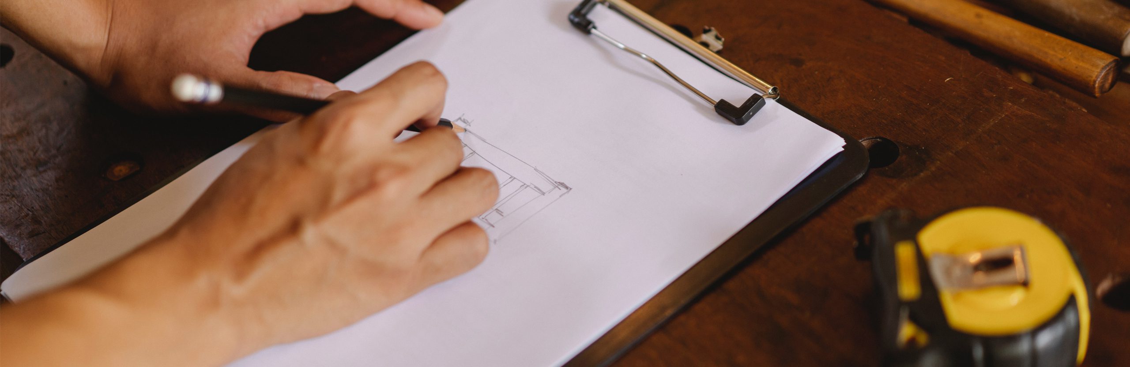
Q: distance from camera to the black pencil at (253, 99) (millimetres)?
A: 412 millimeters.
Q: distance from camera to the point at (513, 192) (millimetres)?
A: 506 millimeters.
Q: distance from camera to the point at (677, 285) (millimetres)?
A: 451 millimeters.
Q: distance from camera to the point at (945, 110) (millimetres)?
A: 522 millimeters.
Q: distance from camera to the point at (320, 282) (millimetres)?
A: 433 millimeters.
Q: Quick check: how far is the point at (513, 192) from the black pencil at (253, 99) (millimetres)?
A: It's about 173 millimeters.
